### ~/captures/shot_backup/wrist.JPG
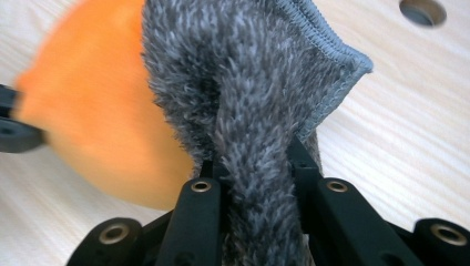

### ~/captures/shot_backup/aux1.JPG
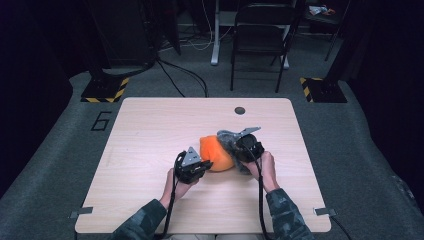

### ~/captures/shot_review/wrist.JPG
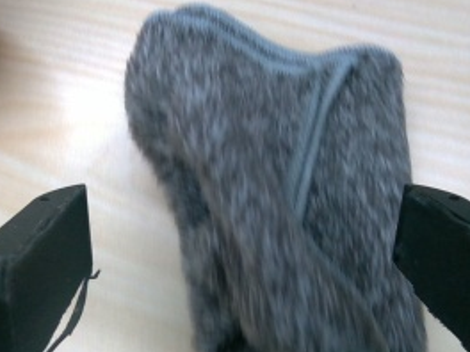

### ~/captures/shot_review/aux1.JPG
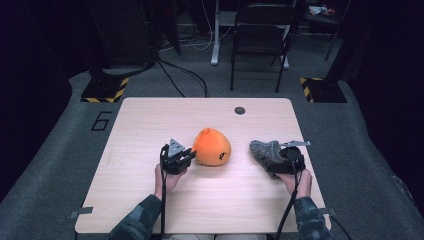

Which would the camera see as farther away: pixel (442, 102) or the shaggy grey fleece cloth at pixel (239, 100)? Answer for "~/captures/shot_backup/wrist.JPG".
pixel (442, 102)

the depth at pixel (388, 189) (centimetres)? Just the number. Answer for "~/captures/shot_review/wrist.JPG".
15.6

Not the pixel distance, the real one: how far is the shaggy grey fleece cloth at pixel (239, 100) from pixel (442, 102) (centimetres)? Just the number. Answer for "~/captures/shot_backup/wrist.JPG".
23.7

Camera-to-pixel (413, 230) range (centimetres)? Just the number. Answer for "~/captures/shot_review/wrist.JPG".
9.1

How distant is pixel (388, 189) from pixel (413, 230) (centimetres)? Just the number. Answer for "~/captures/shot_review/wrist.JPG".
6.7

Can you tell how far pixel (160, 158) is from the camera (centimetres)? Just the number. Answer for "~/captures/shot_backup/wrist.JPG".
9.2

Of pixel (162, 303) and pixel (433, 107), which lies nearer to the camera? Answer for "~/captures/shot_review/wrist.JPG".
pixel (162, 303)

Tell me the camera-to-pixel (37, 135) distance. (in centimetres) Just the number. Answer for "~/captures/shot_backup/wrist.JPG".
10.4

